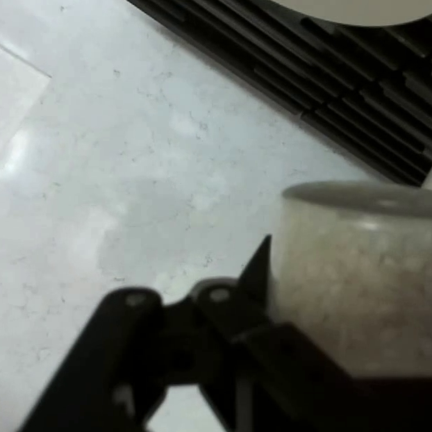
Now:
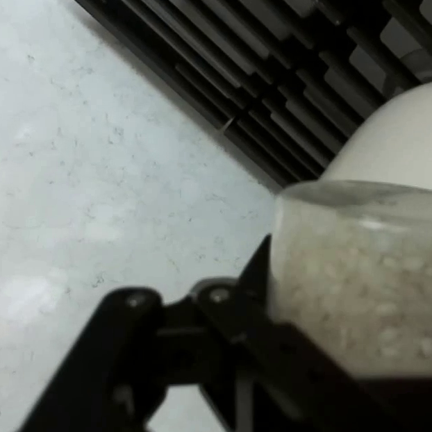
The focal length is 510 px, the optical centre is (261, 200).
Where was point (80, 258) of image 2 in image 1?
[188, 244]
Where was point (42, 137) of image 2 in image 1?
[139, 143]
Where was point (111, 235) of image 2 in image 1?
[211, 221]
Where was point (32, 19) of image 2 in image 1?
[111, 35]
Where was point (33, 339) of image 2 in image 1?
hidden
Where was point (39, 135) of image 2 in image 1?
[137, 142]
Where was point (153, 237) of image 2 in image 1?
[247, 217]
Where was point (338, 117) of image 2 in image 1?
[419, 113]
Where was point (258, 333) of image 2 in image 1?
on the gripper
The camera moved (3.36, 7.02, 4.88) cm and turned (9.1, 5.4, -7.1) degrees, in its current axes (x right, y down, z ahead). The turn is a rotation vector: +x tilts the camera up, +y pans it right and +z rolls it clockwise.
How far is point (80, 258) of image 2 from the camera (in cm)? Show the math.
Match in image 1: (188, 244)
Lens distortion: small
Without the rotation = (188, 244) rotated by (-9.1, -5.4, 7.1) degrees = (125, 316)
Parallax in y = 316 - 258 = 58 px
Pixels from centre = 316 - 200 = 116 px
Depth = (focal length * move down - pixels from centre * move ahead) / parallax = (510 * 7.02 - 116 * 4.88) / 58 = (3580.2 - 566.08) / 58 = 3014.12 / 58 = 52.0 cm
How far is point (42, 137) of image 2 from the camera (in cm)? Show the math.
Match in image 1: (139, 143)
Lens distortion: small
Without the rotation = (139, 143) rotated by (-9.1, -5.4, 7.1) degrees = (91, 206)
Parallax in y = 206 - 137 = 69 px
Pixels from centre = 206 - 200 = 6 px
Depth = (focal length * move down - pixels from centre * move ahead) / parallax = (510 * 7.02 - 6 * 4.88) / 69 = (3580.2 - 29.28) / 69 = 3550.92 / 69 = 51.5 cm
